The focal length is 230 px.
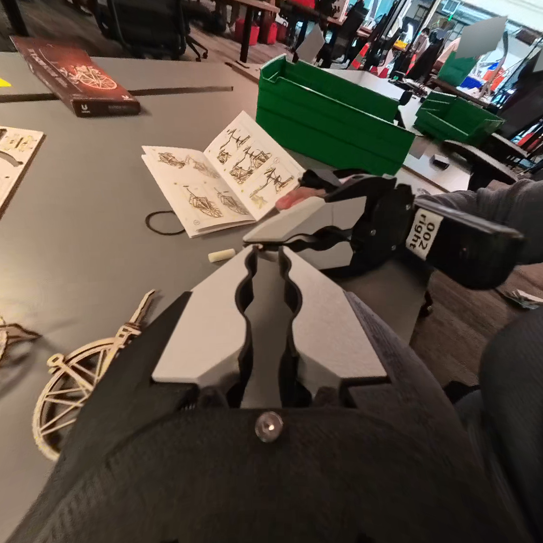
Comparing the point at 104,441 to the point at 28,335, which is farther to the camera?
the point at 28,335

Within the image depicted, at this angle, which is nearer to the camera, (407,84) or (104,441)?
(104,441)

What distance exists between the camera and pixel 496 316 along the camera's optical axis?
1.42m

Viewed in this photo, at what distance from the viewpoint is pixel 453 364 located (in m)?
1.11

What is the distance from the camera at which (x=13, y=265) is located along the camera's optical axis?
18.3cm

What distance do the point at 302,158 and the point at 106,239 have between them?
369 mm

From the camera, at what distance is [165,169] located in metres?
0.29

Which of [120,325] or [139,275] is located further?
[139,275]

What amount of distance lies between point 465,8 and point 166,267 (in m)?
7.32

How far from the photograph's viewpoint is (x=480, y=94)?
2799 millimetres

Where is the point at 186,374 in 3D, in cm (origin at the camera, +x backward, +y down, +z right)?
(-6.4, 2.9, -2.4)

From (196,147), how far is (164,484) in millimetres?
415

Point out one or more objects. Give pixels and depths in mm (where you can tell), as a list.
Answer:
- small white cylinder [221, 255]: 237 mm
- grey table [103, 279]: 196 mm
- dark kit box [73, 73]: 360 mm
- fork [123, 336]: 168 mm
- black rubber band [161, 223]
- open instruction booklet [217, 182]: 313 mm

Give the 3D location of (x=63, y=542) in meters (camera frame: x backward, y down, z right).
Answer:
(-0.036, 0.043, -0.033)

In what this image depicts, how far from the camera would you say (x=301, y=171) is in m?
0.29

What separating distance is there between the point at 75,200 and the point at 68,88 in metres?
0.23

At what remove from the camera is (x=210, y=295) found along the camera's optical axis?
0.307 feet

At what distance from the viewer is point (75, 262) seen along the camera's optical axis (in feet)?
0.65
